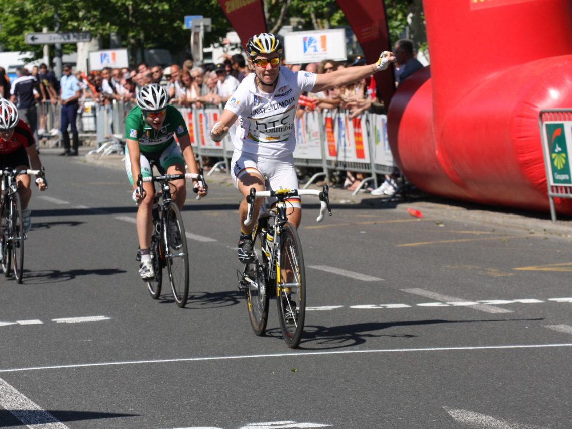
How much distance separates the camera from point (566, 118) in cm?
1285

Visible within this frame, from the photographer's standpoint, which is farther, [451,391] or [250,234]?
[250,234]

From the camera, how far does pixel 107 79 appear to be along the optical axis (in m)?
29.0

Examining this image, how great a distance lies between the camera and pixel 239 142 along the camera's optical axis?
8088 millimetres

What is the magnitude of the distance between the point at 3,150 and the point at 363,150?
24.6 feet

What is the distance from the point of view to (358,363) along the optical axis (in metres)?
6.76

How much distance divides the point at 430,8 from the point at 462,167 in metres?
2.33

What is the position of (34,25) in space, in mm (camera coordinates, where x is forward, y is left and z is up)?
(58375, 12517, 9407)

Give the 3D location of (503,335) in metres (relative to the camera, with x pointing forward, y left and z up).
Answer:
(7.58, -1.41, -0.78)

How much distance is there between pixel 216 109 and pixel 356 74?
1404cm

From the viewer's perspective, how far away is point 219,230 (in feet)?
45.4

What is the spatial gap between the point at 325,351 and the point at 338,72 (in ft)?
6.52

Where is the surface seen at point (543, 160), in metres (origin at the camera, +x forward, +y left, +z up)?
(13.15, -2.89, 0.61)

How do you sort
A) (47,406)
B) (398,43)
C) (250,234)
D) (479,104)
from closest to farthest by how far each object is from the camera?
(47,406)
(250,234)
(479,104)
(398,43)

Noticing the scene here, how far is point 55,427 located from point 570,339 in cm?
350

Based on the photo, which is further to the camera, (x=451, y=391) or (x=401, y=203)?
(x=401, y=203)

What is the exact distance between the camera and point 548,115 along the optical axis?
12923 millimetres

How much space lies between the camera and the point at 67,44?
6372 centimetres

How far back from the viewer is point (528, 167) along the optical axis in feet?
43.3

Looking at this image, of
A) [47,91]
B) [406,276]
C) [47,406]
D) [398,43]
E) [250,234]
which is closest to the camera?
[47,406]

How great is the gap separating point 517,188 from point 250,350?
7.12 meters

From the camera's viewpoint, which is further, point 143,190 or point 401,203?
point 401,203

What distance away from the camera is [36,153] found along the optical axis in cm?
1062
